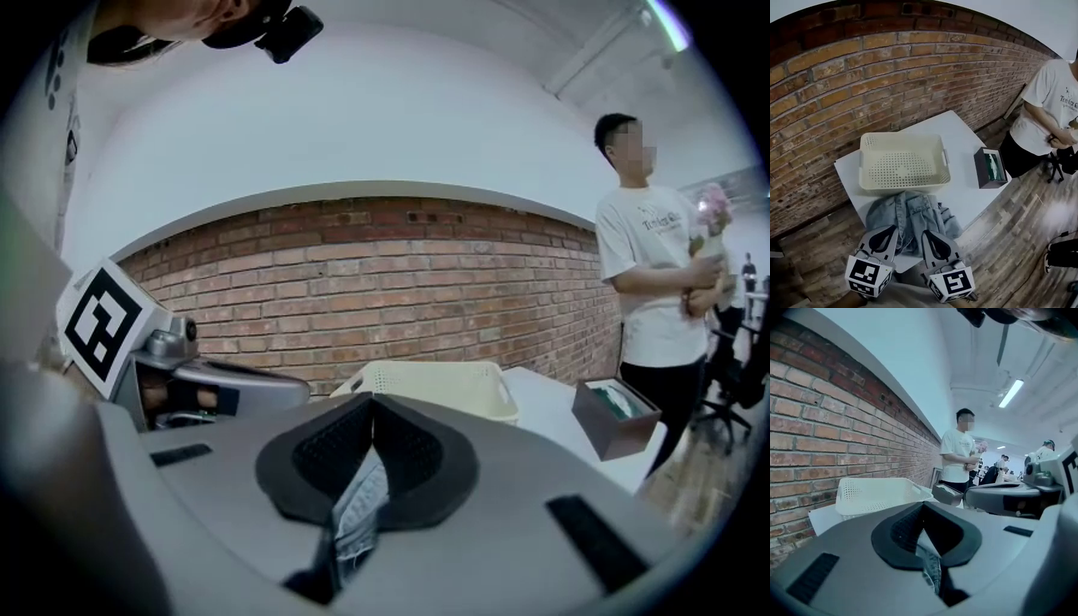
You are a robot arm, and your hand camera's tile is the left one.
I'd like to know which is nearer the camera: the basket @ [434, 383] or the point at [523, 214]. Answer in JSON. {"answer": "basket @ [434, 383]"}
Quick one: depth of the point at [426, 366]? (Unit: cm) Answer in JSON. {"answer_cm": 49.0}
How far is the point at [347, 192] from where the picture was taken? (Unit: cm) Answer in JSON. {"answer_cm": 49.7}
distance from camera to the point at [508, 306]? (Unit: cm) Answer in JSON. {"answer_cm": 65.5}
